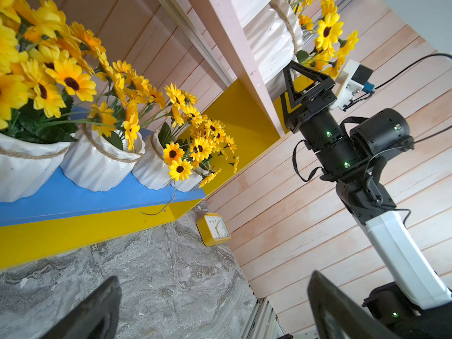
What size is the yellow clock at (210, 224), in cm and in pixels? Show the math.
Real size ≈ 10.9 cm
Opposite edges: (206, 214), (219, 243)
Apparent size = √((219 - 206)² + (243 - 214)²) = 32 px
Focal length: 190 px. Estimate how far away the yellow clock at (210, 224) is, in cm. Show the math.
Distance from the camera = focal length × real size / apparent size = 190 × 10.9 / 32 = 64.7 cm
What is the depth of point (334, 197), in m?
0.708
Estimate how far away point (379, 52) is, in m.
0.659
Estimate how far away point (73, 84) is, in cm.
16.2
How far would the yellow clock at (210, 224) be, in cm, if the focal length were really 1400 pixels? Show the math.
Distance from the camera = focal length × real size / apparent size = 1400 × 10.9 / 32 = 476.9 cm
